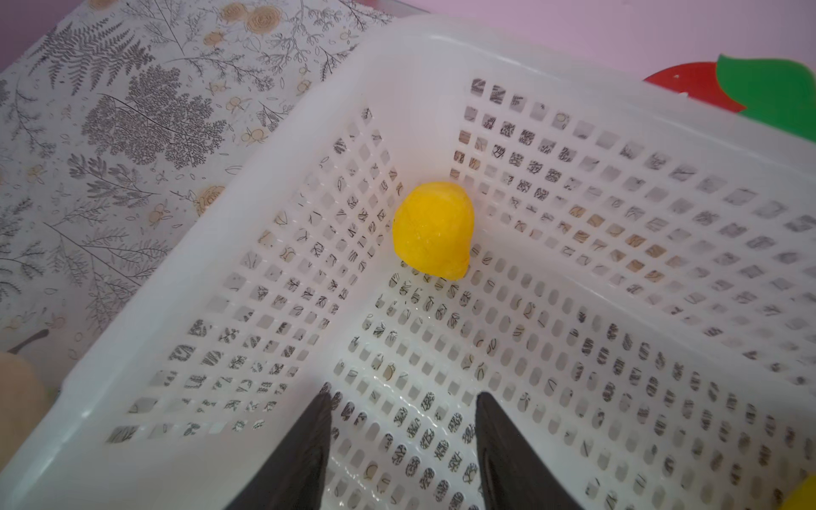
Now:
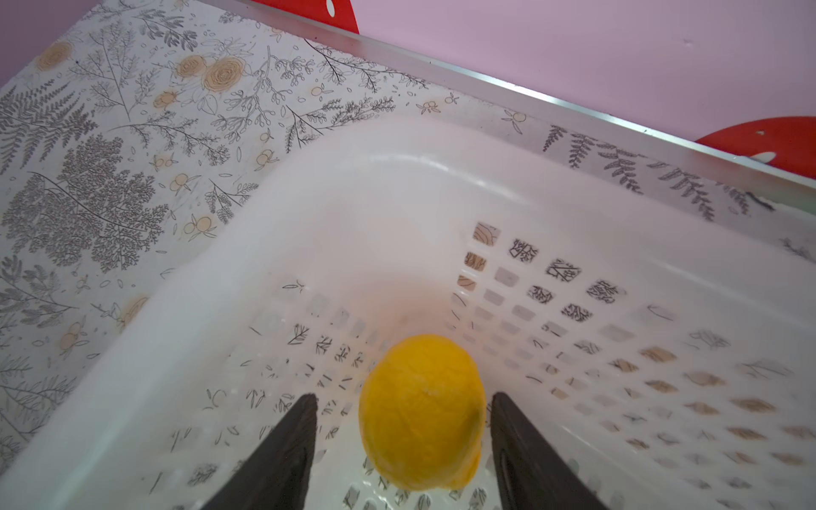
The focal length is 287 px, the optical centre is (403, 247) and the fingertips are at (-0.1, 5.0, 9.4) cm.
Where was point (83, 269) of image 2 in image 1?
[159, 167]
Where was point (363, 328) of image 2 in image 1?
[395, 175]
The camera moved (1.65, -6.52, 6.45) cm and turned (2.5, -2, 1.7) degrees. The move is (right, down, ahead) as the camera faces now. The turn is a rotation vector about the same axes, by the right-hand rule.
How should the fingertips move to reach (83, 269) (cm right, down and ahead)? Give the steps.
In image 1: (159, 167)
Lens distortion: small
With the camera's turn undone = (159, 167) rotated by (-2.5, 2, -1.7) degrees = (176, 189)
Disparity in x = 176 - 83 = 93 px
Pixels from centre = 176 - 403 = -227 px
Depth = (focal length * move right - pixels from centre * move ahead) / disparity = (287 * 1.65 - (-227) * 6.45) / 93 = (473.55 - (-1464.15)) / 93 = 1937.7 / 93 = 20.8 cm
Right of the camera: about -23.4 cm
Down from the camera: about 1.5 cm
Offset = (right, down, depth) - fingertips = (-23.4, 1.5, 20.8) - (-0.1, 5.0, 9.4) = (-23.3, -3.5, 11.4) cm
Is that point where the fingertips would close? no
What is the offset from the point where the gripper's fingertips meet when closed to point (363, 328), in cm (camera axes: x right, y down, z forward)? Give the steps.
In image 1: (395, 175)
Lens distortion: small, but non-square pixels can throw off triangulation
Depth: about 11.4 cm
Right of the camera: about -1.6 cm
Down from the camera: about 3.0 cm
Offset = (right, down, depth) - fingertips = (-1.6, 3.0, 11.4) - (-0.1, 5.0, 9.4) = (-1.5, -2.0, 2.0) cm
Is that point where the fingertips would close? no
